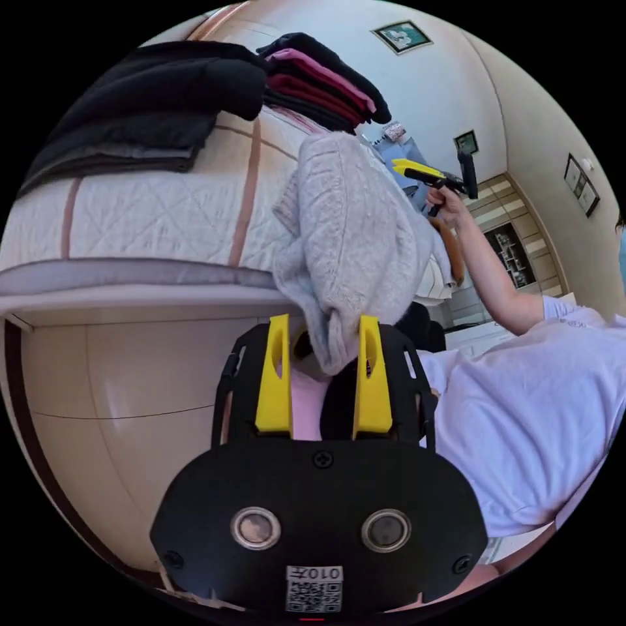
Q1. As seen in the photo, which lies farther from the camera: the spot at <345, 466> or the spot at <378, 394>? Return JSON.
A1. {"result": "spot at <378, 394>"}

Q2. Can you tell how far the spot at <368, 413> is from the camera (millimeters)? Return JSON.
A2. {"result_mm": 65}

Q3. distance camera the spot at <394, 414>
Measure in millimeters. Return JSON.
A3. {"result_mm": 64}

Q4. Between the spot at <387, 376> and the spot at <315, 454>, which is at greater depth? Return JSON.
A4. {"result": "spot at <387, 376>"}

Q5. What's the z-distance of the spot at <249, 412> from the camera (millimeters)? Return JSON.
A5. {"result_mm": 65}

